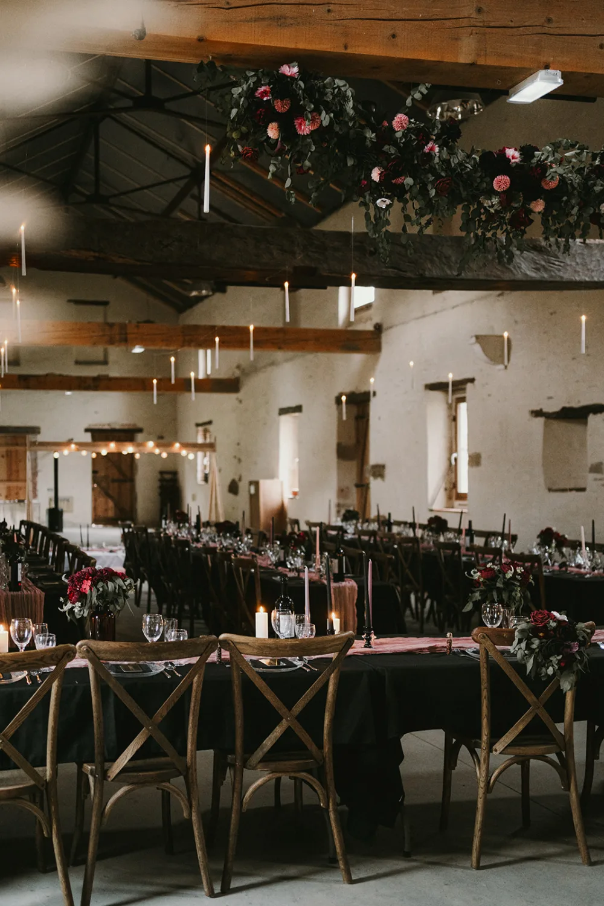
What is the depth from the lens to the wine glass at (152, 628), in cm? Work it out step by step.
Opposite edges: (152, 613), (152, 642)
True span across the view ≈ 11.9 cm
Span in the image = 642 - 613 = 29 px
Focal length ≈ 950 px
Depth = focal length × true span / span in the image = 950 × 11.9 / 29 = 389.8 cm
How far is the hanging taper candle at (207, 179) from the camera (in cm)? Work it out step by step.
Opposite edges: (207, 143), (206, 214)
True span across the view ≈ 29.1 cm
Span in the image = √((207 - 206)² + (214 - 143)²) = 71 px
Depth = focal length × true span / span in the image = 950 × 29.1 / 71 = 389.4 cm
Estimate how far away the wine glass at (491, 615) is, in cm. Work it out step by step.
Opposite edges: (492, 602), (492, 628)
True span across the view ≈ 11.7 cm
Span in the image = 628 - 602 = 26 px
Depth = focal length × true span / span in the image = 950 × 11.7 / 26 = 427.5 cm
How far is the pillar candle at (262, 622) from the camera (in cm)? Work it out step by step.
Opposite edges: (261, 605), (261, 638)
True span across the view ≈ 14.7 cm
Span in the image = 638 - 605 = 33 px
Depth = focal length × true span / span in the image = 950 × 14.7 / 33 = 423.2 cm
